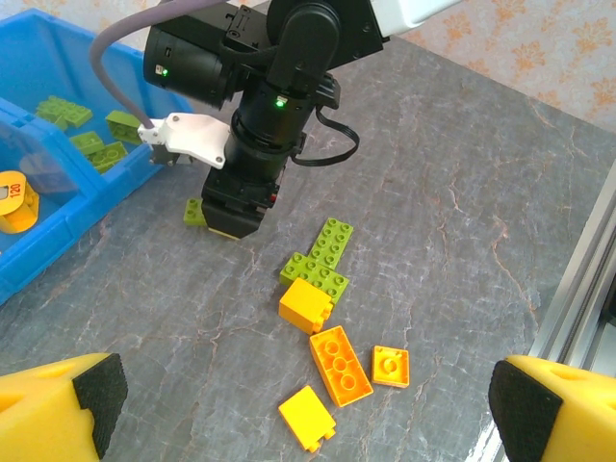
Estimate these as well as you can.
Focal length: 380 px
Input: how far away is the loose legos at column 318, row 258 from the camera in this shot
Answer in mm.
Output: 406 millimeters from the camera.
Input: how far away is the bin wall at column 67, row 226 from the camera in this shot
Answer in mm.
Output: 362 millimeters from the camera.
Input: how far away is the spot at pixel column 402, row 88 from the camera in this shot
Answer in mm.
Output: 636 millimeters from the camera.
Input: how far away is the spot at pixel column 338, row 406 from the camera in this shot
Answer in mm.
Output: 311 millimeters from the camera.
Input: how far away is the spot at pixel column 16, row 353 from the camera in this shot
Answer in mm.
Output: 330 millimeters from the camera.
